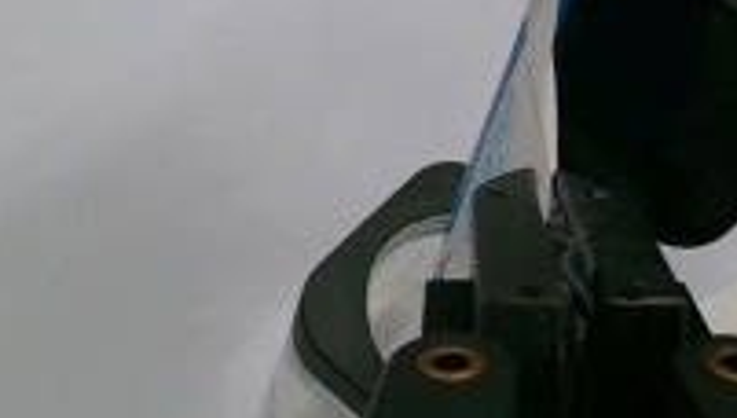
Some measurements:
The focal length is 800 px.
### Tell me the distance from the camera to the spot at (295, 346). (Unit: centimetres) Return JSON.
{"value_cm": 20.1}

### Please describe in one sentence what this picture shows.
A close view shows black gripper jaws beside a thin, pale item with a blue edge, with a black-rimmed object and a large dark object nearby against a light grey surface.

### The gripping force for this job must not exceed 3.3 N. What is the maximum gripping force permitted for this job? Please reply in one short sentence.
The maximum permitted gripping force is 3.3 N.

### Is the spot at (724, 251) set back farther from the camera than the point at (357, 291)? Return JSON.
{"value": true}

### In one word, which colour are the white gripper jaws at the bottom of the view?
Black

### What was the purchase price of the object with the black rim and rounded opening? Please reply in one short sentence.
The photo does not reveal its price.

